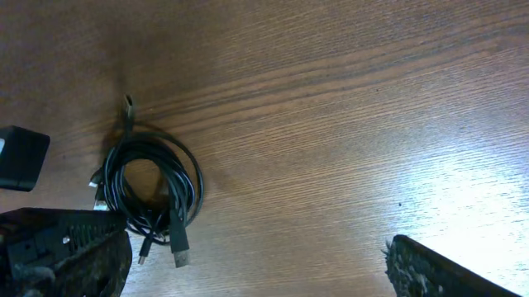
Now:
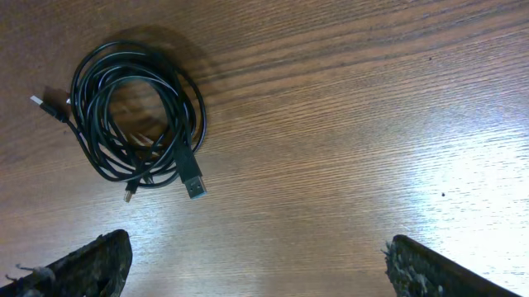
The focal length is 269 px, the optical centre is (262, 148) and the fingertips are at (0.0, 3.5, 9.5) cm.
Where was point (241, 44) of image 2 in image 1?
[224, 79]
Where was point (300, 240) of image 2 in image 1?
[279, 252]
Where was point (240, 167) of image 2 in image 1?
[223, 185]
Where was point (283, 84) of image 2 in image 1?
[259, 112]
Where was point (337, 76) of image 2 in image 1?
[304, 104]
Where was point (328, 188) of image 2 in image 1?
[302, 202]
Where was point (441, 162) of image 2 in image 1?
[395, 175]
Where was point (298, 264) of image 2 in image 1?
[278, 276]
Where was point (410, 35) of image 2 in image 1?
[359, 72]
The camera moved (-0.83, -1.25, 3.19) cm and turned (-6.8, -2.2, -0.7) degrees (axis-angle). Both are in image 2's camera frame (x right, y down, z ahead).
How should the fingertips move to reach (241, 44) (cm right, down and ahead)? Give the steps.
Match in image 1: (224, 79)
Lens distortion: small
With the camera's turn undone = (224, 79) rotated by (6.8, 2.2, 0.7) degrees = (234, 44)
Disparity in x = 234 - 241 = -7 px, too small to triangulate
Depth ≈ 19.7 cm
Right of the camera = (x - centre x) · depth / focal length = (241 - 262) · 19.7 / 269 = -1.5 cm
Down from the camera = (y - centre y) · depth / focal length = (44 - 148) · 19.7 / 269 = -7.6 cm
Offset = (right, down, depth) - fingertips = (-1.5, -7.6, 19.7) - (0.0, 3.5, 9.5) = (-1.5, -11.1, 10.2) cm
Between the fingers? no
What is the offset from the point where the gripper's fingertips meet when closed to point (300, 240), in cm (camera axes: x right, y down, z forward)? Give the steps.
Match in image 1: (279, 252)
Lens distortion: small
With the camera's turn undone = (279, 252) rotated by (6.8, 2.2, 0.7) degrees = (288, 217)
Disparity in y = 217 - 240 = -23 px
Pixels from centre = 217 - 148 = 69 px
Depth = (focal length · move down - pixels from centre · move ahead) / disparity = (269 · (-1.25) - 69 · 3.19) / (-23) = (-336.25 - 220.11) / (-23) = -556.36 / (-23) = 24.2 cm
Right of the camera = (x - centre x) · depth / focal length = (300 - 262) · 24.2 / 269 = 3.4 cm
Down from the camera = (y - centre y) · depth / focal length = (240 - 148) · 24.2 / 269 = 8.3 cm
Offset = (right, down, depth) - fingertips = (3.4, 8.3, 24.2) - (0.0, 3.5, 9.5) = (3.4, 4.8, 14.7) cm
Between the fingers? no
